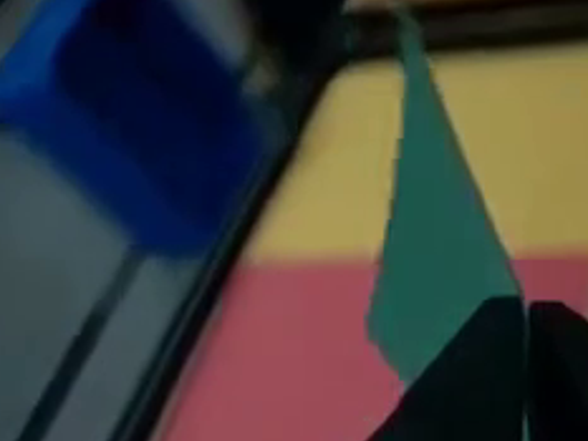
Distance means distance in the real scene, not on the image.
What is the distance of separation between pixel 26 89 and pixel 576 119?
46.44 inches

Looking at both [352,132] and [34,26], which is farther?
[34,26]

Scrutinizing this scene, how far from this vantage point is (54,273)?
2157 mm

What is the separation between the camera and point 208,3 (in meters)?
2.494

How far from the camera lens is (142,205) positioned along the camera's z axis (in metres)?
1.802

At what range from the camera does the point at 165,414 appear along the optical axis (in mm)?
644

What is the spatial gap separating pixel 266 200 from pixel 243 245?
0.050 metres

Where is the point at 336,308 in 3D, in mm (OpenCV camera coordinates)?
(35, 67, 628)

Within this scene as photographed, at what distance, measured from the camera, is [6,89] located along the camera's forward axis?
1590mm

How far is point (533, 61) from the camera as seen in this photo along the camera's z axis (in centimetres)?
69.8

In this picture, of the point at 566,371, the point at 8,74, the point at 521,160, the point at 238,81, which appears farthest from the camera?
the point at 238,81

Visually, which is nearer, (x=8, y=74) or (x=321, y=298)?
(x=321, y=298)

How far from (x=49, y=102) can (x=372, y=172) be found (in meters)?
1.025

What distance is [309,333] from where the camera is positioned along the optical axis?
628 mm

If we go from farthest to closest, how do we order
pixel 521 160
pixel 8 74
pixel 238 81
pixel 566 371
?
pixel 238 81, pixel 8 74, pixel 521 160, pixel 566 371

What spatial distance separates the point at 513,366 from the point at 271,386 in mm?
545

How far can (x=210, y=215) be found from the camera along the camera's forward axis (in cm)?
189.3

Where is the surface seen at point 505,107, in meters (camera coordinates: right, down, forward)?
(0.181, -0.097, 0.678)

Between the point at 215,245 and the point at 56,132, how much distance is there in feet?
3.333

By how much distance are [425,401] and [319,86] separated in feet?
2.485

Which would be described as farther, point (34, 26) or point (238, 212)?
point (34, 26)

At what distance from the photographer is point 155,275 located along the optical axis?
1.961m

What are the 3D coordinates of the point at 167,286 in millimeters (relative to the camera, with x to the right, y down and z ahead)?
(-270, 146, 1920)
